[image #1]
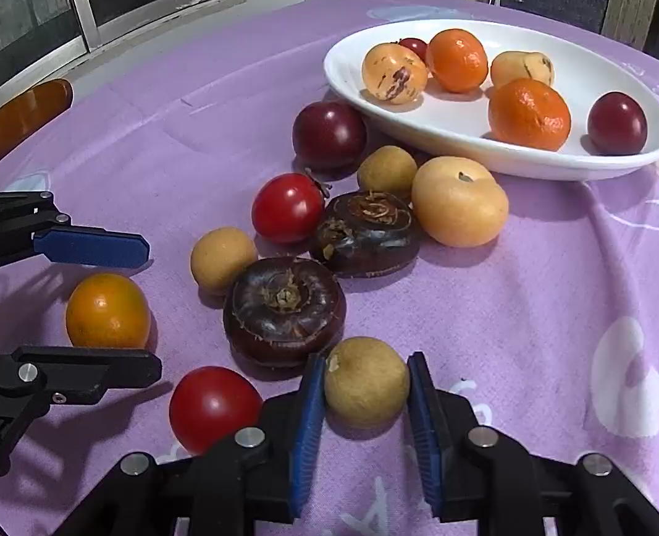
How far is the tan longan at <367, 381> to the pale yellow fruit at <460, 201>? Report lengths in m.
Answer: 0.081 meters
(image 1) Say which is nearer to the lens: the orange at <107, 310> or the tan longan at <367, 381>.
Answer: the tan longan
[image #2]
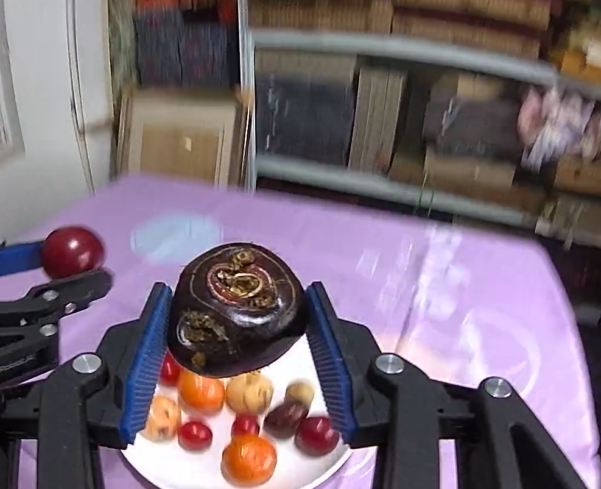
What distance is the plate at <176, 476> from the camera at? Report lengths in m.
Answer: 0.279 meters
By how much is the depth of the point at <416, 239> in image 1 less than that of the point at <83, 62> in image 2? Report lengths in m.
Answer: 1.135 meters
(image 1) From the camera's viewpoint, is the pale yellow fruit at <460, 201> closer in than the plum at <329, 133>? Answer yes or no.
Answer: yes
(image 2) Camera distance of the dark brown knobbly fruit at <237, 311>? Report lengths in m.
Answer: 0.108 meters
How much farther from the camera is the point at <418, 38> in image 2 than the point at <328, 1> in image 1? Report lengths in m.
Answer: 0.480 meters
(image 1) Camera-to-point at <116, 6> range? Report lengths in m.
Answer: 0.974 meters
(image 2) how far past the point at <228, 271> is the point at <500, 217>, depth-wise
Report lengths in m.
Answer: 1.143 meters
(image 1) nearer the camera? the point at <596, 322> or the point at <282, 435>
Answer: the point at <282, 435>
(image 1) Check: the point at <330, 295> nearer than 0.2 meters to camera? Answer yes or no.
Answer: yes
